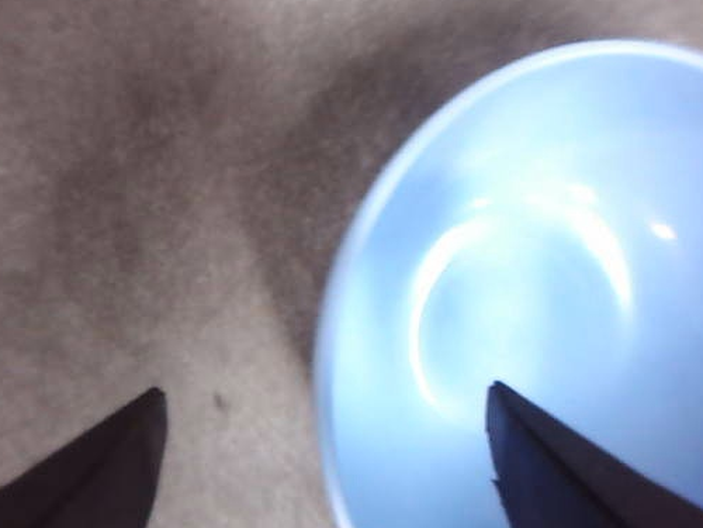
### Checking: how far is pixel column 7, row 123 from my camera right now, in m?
0.151 m

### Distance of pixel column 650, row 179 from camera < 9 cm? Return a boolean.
false

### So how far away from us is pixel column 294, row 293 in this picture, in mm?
171 mm

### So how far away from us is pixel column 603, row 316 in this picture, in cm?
18.2 cm

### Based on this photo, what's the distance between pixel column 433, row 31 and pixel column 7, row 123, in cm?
11.4 cm

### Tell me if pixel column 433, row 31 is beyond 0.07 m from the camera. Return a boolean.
true

